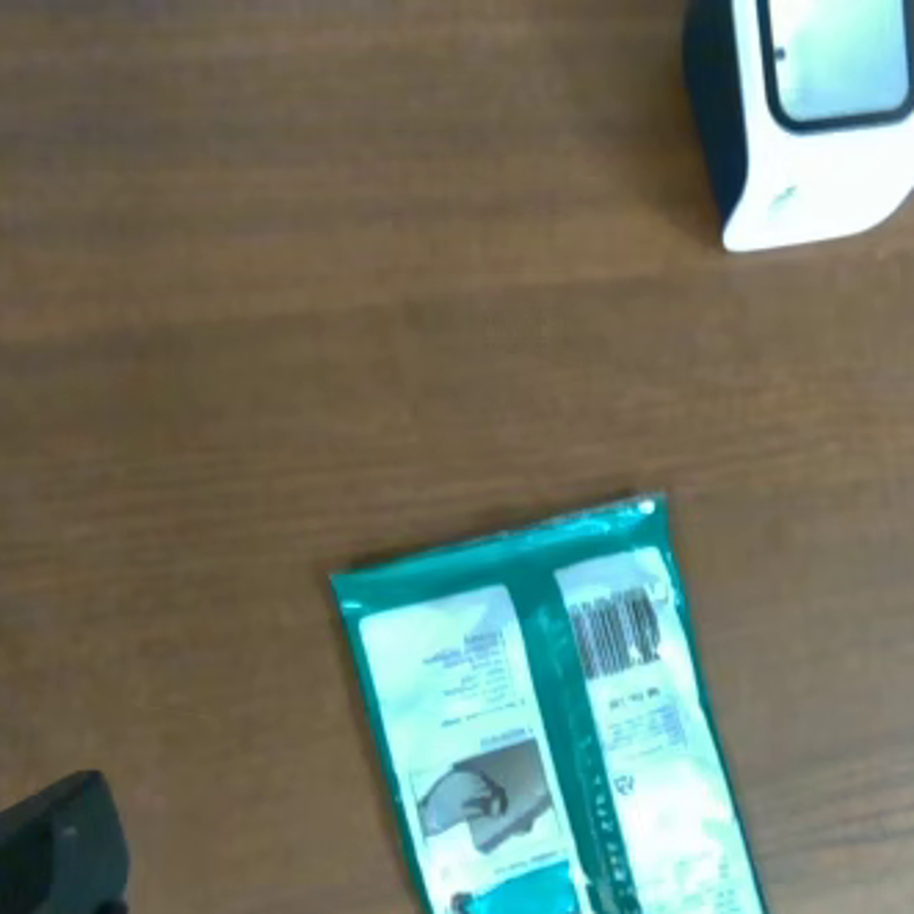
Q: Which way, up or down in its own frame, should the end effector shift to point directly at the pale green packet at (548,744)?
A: Down
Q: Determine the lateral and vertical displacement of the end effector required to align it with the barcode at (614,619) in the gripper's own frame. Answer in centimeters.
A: Right 1.7 cm, down 13.7 cm
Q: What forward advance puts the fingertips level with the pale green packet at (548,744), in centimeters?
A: Approximately 20.5 cm
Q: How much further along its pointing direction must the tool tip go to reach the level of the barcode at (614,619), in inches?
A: Approximately 9.5 in
